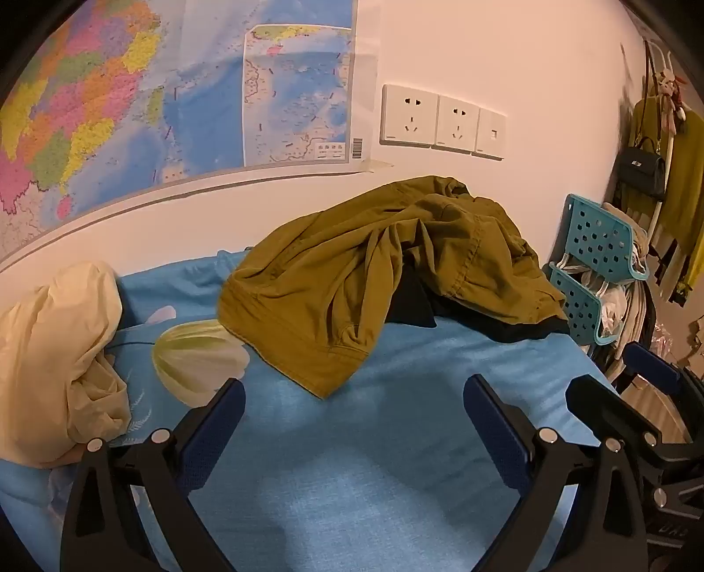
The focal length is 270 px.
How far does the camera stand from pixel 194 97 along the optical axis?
6.91 inches

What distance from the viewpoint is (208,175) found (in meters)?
0.238

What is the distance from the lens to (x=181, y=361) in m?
0.217

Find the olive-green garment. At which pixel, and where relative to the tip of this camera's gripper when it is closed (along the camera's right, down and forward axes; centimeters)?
(352,273), offset (0.2, -6.3, 12.5)

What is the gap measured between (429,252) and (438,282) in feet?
0.095

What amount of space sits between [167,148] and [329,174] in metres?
0.188

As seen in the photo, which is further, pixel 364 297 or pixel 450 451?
pixel 364 297

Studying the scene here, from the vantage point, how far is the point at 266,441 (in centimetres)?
16.5

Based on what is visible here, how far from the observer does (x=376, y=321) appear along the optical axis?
219mm

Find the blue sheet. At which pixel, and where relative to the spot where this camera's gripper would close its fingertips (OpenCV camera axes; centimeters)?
(352, 462), offset (0.1, 7.0, 2.6)

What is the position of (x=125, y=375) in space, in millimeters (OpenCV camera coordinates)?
(-221, 71, 190)

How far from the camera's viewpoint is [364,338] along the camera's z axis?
0.700 feet

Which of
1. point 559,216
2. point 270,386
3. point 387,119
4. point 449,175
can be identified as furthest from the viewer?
point 559,216

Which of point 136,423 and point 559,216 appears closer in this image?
point 136,423

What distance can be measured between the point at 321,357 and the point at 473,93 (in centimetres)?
37.8

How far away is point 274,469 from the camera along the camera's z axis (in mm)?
148

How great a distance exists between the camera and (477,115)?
273mm

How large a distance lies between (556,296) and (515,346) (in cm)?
7.8

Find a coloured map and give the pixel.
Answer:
(132, 97)

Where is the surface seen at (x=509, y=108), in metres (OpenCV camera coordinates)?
(0.239, -0.292, 0.275)
